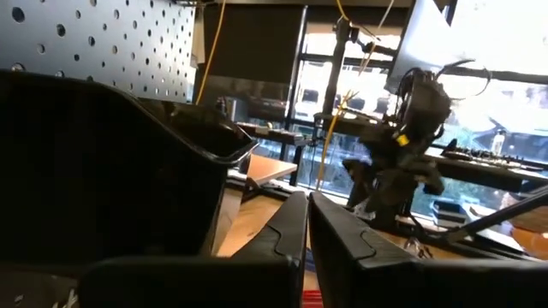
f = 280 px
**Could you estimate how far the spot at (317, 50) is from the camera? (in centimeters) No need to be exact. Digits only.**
356

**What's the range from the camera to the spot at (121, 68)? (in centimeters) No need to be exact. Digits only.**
25

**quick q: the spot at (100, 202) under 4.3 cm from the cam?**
No.

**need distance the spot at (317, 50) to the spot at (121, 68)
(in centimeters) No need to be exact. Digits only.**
361

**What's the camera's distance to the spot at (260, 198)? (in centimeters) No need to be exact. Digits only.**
83

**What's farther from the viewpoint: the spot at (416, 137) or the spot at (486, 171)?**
spot at (486, 171)

